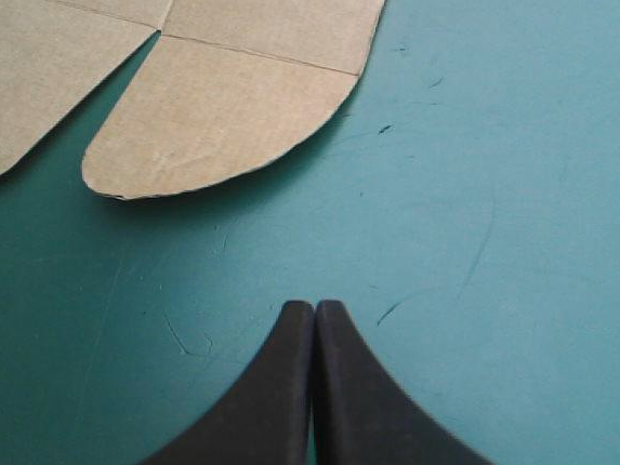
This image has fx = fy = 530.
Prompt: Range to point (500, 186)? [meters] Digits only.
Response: 0.226

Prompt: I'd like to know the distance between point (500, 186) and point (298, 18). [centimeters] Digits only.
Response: 12.0

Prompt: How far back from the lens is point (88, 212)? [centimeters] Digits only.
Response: 22.6

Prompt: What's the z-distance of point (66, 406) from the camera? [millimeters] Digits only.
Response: 203

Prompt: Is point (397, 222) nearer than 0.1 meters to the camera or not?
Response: no

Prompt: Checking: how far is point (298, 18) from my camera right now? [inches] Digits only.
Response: 9.7

